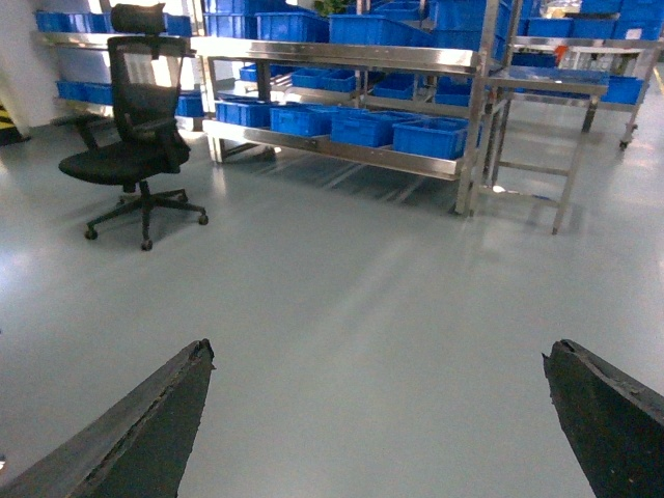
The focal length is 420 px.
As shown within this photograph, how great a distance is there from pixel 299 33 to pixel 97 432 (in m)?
2.714

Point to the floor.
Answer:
[394,292]

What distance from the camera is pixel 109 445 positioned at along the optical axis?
66mm

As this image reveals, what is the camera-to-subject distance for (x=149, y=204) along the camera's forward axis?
2.256 metres

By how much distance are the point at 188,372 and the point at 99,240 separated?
2.461 m

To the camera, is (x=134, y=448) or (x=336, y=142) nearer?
(x=134, y=448)

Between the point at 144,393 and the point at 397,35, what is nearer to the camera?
the point at 144,393

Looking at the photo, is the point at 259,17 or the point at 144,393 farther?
the point at 259,17

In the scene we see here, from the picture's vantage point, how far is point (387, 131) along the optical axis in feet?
8.517

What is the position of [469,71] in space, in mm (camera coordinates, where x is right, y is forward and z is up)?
(638, 2016, 914)

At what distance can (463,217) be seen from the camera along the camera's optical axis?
2477 millimetres

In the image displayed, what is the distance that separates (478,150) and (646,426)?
2.567 m

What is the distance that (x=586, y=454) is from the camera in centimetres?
8.6

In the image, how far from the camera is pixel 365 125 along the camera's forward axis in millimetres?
2461

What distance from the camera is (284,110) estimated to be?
264.2cm

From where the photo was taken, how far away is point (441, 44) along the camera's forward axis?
2.442 meters

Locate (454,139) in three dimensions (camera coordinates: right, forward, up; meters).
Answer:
(0.631, 2.250, 0.645)
